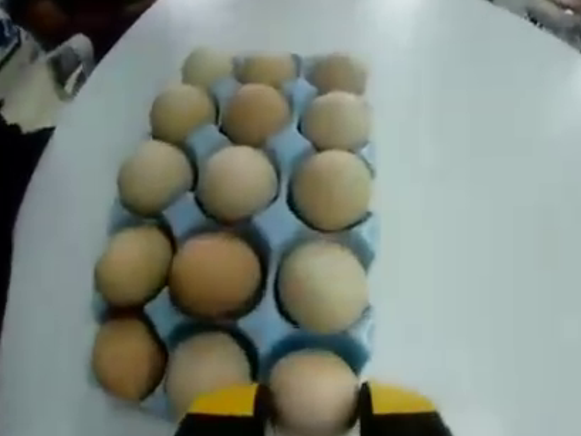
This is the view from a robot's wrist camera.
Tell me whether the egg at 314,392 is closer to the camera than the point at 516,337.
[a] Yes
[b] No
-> a
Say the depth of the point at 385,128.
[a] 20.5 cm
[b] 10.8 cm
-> a
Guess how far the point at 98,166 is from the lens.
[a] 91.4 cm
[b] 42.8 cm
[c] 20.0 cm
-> c
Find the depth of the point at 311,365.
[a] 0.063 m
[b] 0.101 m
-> b
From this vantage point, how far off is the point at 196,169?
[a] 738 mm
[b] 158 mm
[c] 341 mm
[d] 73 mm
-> b
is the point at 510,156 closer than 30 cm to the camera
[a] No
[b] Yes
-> b
